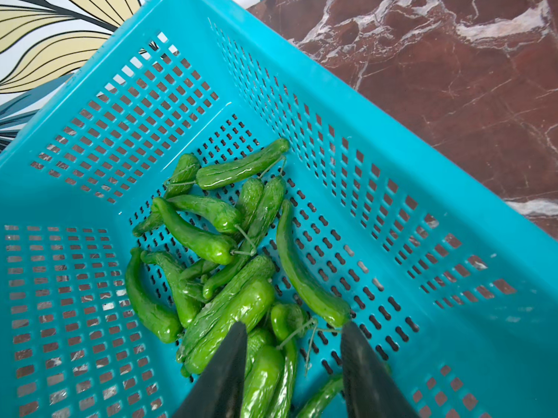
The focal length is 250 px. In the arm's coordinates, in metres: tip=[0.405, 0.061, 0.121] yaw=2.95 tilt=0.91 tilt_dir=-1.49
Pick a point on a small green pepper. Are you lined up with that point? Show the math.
Small green pepper: at (159, 319)
Spot straight below the gripper: (335, 322)
Error right in the image ≈ -0.150 m
Error up in the image ≈ -0.001 m
Image right, in the arm's axes = (cos(yaw), sin(yaw)) = (cos(2.95), sin(2.95)) = (-0.982, 0.190)
Image up, in the arm's axes = (-sin(yaw), cos(yaw)) = (-0.190, -0.982)
Move = error right · image right + error up · image up = -0.150 · (-0.982, 0.190) + (-0.001) · (-0.190, -0.982) = (0.147, -0.028) m
New position = tip + move = (0.405, 0.061) + (0.147, -0.028) = (0.552, 0.033) m
Distance to move = √(0.147² + (-0.028)²) = 0.150 m
Lined up (within 0.02 m)? 0.150 ≥ 0.02, so no
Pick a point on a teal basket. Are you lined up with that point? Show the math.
Teal basket: at (172, 91)
Spot straight below the gripper: (335, 322)
Error right in the image ≈ -0.151 m
Error up in the image ≈ 0.203 m
Image right, in the arm's axes = (cos(yaw), sin(yaw)) = (cos(2.95), sin(2.95)) = (-0.982, 0.190)
Image up, in the arm's axes = (-sin(yaw), cos(yaw)) = (-0.190, -0.982)
Move = error right · image right + error up · image up = -0.151 · (-0.982, 0.190) + 0.203 · (-0.190, -0.982) = (0.110, -0.228) m
New position = tip + move = (0.405, 0.061) + (0.110, -0.228) = (0.515, -0.167) m
Distance to move = √(0.110² + (-0.228)²) = 0.253 m
Lined up (within 0.02 m)? 0.253 ≥ 0.02, so no
